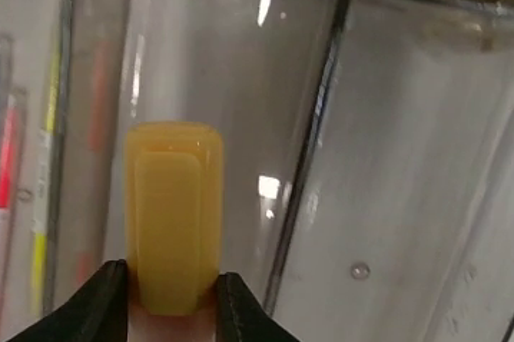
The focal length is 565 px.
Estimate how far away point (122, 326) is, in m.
0.124
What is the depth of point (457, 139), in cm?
22.0
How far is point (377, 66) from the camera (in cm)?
21.5
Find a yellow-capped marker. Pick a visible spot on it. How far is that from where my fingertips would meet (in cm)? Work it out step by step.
Where the fingertips would meet: pixel (173, 281), depth ≈ 14.9 cm
Yellow-capped marker: pixel (173, 205), depth ≈ 13.4 cm
Forward = object depth - fingertip depth = 13.4 - 14.9 = -1.5 cm
Right of the fingertips ≈ 0.1 cm
Down from the fingertips ≈ -2.0 cm
Straight-line distance = sqrt(forward^2 + right^2 + down^2) = sqrt((-1.5)^2 + 0.1^2 + (-2.0)^2) = 2.5 cm
